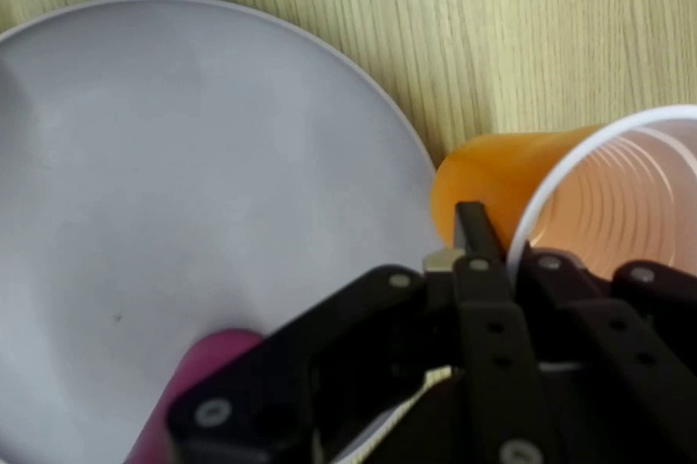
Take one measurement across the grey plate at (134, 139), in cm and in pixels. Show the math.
Actual span ~ 16.8 cm
Opposite edges: (16, 28), (216, 328)
Apparent span = sqrt((216 - 16)**2 + (328 - 28)**2) = 361 px
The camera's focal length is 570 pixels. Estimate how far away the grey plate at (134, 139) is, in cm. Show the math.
Depth = focal length * actual span / apparent span = 570 * 16.8 / 361 = 26.5 cm
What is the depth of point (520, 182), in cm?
15.2
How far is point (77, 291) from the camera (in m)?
0.28
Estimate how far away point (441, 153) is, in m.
0.29
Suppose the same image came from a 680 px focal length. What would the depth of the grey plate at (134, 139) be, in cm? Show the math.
Depth = focal length * actual span / apparent span = 680 * 16.8 / 361 = 31.6 cm
